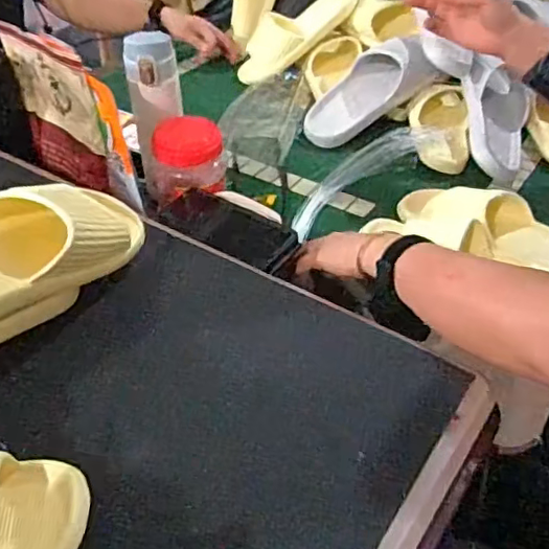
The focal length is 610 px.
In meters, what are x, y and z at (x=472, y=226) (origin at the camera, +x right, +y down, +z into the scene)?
(0.238, -0.058, 0.740)

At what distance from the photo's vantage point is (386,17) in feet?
3.540

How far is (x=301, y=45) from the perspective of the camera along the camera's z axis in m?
1.134

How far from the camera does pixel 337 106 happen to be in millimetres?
1018

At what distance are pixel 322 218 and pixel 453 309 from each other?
35.5 centimetres

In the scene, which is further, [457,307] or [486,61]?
[486,61]

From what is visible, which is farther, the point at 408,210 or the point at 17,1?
the point at 17,1

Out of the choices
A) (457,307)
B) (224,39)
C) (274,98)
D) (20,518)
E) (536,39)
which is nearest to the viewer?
(20,518)

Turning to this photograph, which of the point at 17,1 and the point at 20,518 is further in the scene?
the point at 17,1

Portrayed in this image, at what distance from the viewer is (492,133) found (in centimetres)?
96.3

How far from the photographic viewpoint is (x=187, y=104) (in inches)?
50.44

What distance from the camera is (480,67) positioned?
0.938m

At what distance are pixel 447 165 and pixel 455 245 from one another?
26.0cm

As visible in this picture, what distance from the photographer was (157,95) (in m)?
0.750

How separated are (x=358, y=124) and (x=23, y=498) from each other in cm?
77.1

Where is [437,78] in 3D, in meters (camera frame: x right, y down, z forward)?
(0.280, -0.336, 1.063)

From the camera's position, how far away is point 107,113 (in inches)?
26.38

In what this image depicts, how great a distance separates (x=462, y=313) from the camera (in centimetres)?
51.0

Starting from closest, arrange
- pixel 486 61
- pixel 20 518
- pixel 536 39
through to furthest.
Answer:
pixel 20 518 → pixel 536 39 → pixel 486 61

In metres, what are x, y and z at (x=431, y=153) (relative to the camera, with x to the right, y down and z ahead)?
(0.237, -0.183, 0.931)

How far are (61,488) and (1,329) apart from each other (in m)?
0.150

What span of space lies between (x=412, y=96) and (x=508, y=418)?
2.008 ft

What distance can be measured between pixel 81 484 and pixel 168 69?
536 mm
